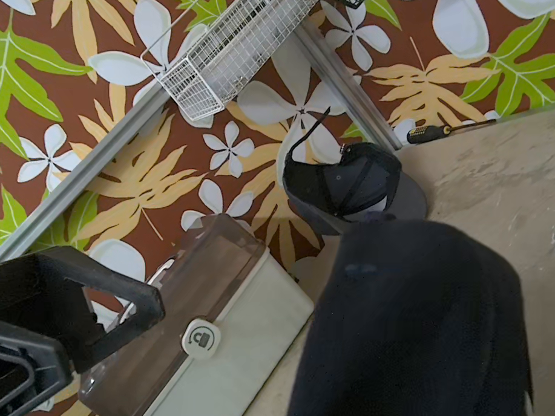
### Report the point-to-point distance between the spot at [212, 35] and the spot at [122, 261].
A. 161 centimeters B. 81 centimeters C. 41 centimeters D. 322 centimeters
C

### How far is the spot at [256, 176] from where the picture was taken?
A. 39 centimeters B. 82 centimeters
B

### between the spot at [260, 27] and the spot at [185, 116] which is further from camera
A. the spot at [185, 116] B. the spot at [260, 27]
A

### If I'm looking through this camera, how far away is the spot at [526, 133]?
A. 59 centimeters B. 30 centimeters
A

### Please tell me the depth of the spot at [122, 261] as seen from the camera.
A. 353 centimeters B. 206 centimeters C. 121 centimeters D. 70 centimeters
D

